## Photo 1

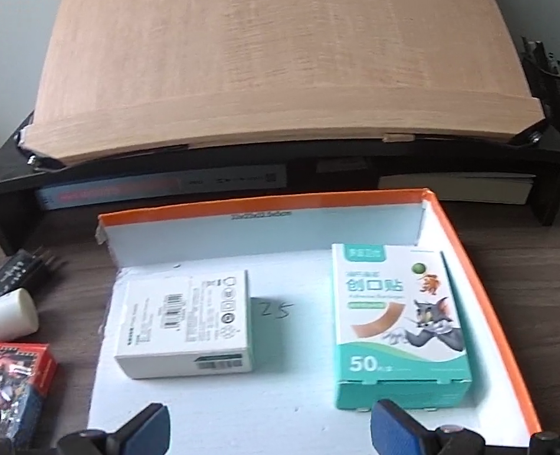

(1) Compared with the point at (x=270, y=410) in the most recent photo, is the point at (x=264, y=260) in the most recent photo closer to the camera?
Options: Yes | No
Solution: No
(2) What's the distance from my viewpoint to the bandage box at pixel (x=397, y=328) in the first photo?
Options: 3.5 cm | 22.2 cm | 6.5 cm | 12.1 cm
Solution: 22.2 cm
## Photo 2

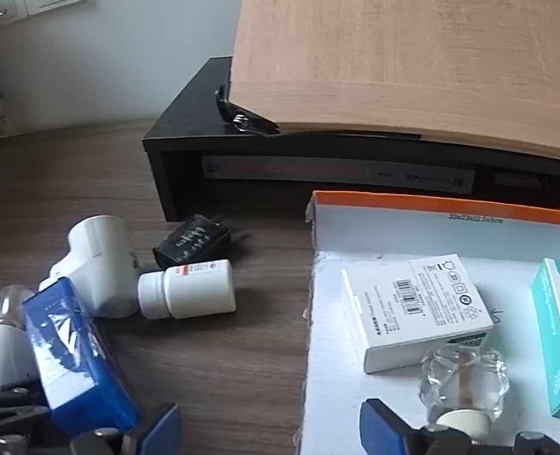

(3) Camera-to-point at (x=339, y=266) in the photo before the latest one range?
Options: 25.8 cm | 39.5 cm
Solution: 25.8 cm
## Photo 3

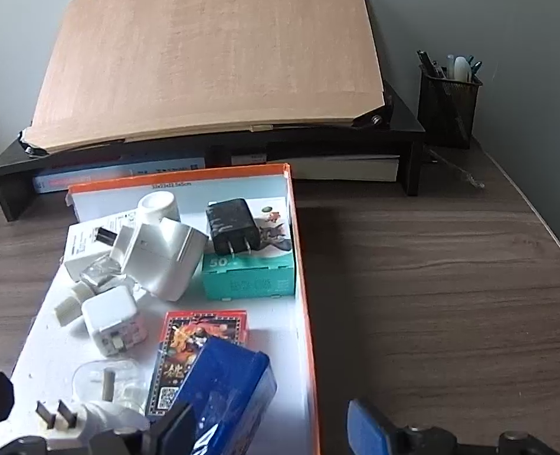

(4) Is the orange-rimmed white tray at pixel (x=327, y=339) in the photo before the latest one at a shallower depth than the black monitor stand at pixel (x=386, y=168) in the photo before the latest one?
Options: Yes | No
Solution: Yes
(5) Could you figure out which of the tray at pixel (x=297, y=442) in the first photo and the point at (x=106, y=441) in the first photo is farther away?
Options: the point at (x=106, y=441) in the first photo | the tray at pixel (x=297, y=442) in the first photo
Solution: the tray at pixel (x=297, y=442) in the first photo
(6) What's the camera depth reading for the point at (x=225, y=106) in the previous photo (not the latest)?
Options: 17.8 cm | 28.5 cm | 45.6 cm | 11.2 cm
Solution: 28.5 cm
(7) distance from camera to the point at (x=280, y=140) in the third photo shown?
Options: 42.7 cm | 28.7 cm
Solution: 42.7 cm
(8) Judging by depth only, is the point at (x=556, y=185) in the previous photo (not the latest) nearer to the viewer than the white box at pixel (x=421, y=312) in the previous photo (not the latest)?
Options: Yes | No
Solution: No
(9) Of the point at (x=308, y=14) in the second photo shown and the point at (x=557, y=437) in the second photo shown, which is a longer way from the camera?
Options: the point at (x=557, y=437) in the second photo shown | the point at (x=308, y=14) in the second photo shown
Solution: the point at (x=308, y=14) in the second photo shown
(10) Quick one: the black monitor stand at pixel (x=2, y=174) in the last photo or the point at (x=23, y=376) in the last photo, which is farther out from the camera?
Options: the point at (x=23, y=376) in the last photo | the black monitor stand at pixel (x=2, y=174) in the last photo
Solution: the black monitor stand at pixel (x=2, y=174) in the last photo
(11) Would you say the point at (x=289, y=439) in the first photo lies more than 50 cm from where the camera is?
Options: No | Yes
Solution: No
